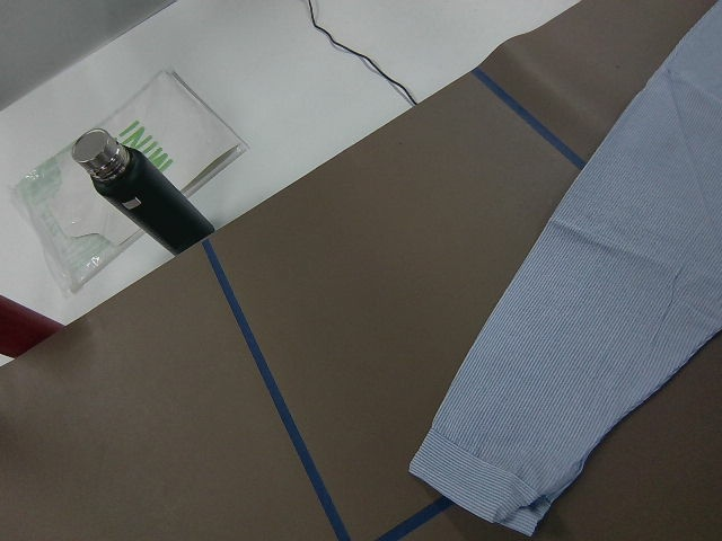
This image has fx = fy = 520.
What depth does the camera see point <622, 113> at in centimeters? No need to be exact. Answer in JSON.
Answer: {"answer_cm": 58}
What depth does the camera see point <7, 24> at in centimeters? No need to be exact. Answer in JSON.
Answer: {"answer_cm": 98}
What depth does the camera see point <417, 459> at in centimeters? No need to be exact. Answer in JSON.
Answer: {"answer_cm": 47}
